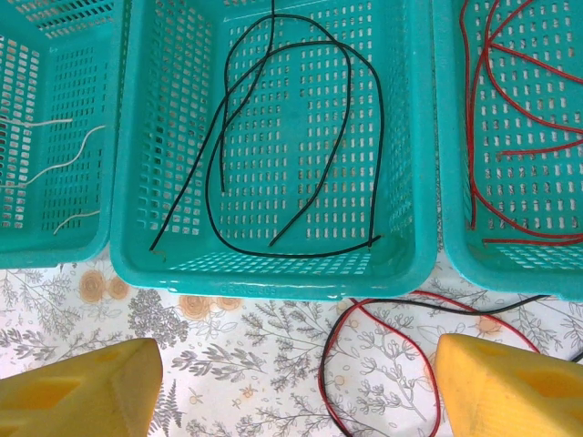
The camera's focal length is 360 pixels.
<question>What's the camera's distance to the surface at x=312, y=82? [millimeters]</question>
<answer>Approx. 382 mm</answer>
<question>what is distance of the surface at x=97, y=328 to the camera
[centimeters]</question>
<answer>Approx. 42 cm</answer>
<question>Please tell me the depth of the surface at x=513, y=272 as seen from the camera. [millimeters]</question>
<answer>Approx. 214 mm</answer>
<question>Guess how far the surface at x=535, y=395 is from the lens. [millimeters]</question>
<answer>Approx. 63 mm</answer>
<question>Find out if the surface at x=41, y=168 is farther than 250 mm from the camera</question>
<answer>Yes</answer>
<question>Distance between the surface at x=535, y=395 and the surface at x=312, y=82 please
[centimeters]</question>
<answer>Approx. 37 cm</answer>
